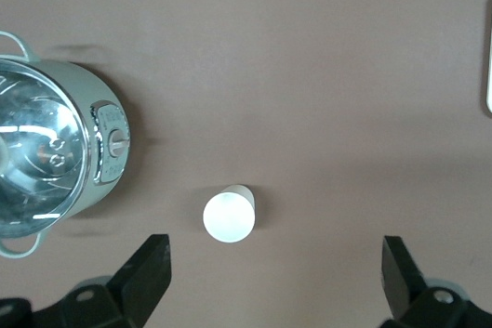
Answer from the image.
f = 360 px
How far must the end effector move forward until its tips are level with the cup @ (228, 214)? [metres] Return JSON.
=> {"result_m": 0.353}
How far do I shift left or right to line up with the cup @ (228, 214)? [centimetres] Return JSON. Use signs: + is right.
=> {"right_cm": -9.3}
